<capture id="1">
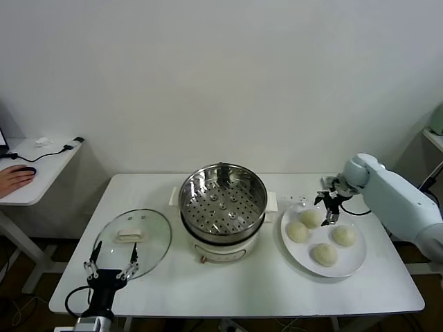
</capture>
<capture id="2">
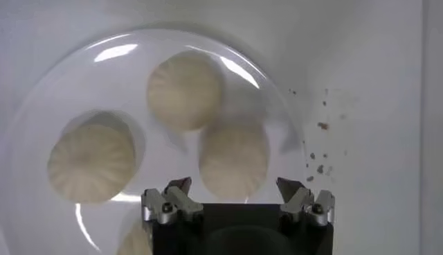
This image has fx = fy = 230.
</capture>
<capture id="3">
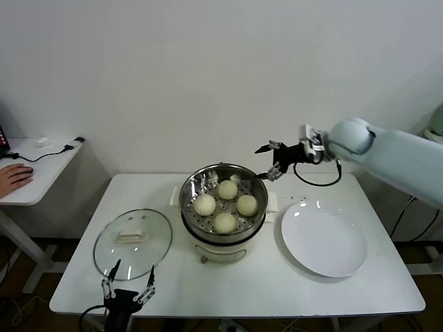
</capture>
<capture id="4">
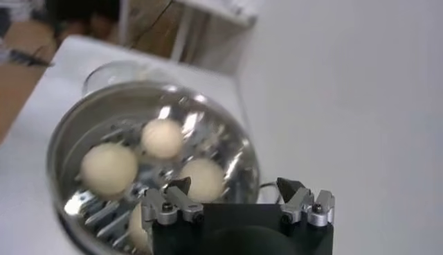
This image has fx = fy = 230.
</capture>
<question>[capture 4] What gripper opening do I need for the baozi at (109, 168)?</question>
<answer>About 75mm</answer>
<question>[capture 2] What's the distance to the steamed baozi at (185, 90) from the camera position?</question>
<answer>About 232mm</answer>
